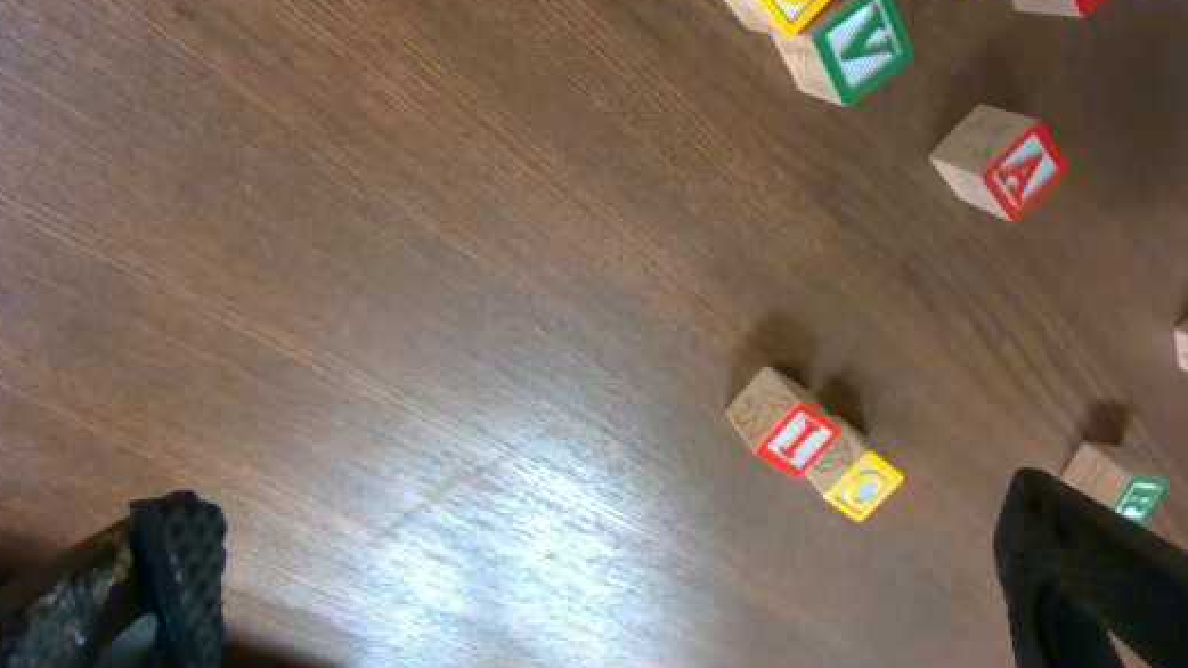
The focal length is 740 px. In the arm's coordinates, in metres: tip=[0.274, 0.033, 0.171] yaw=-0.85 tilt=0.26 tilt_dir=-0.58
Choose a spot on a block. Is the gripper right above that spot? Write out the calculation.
Block: pixel (999, 163)
Where the gripper would land: (457, 170)
Gap right in the image ≈ 0.200 m
Gap up in the image ≈ 0.000 m
Image right, in the arm's axes = (cos(yaw), sin(yaw)) = (cos(-0.85), sin(-0.85)) = (0.660, -0.751)
Image up, in the arm's axes = (-sin(yaw), cos(yaw)) = (0.751, 0.660)
Move = gap right × image right + gap up × image up = 0.200 × (0.660, -0.751) + 0.000 × (0.751, 0.660) = (0.132, -0.150) m
Goal = tip + move = (0.274, 0.033) + (0.132, -0.150) = (0.406, -0.117) m
Distance to move = √(0.132² + (-0.150)²) = 0.200 m
Lined up (within 0.02 m)? 0.200 ≥ 0.02, so no
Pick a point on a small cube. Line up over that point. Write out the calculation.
Small cube: pixel (1104, 473)
Where the gripper would land: (457, 170)
Gap right in the image ≈ 0.331 m
Gap up in the image ≈ -0.179 m
Image right, in the arm's axes = (cos(yaw), sin(yaw)) = (cos(-0.85), sin(-0.85)) = (0.660, -0.751)
Image up, in the arm's axes = (-sin(yaw), cos(yaw)) = (0.751, 0.660)
Move = gap right × image right + gap up × image up = 0.331 × (0.660, -0.751) + (-0.179) × (0.751, 0.660) = (0.084, -0.367) m
Goal = tip + move = (0.274, 0.033) + (0.084, -0.367) = (0.358, -0.334) m
Distance to move = √(0.084² + (-0.367)²) = 0.376 m
Already lined up (within 0.02 m)? 0.376 ≥ 0.02, so no
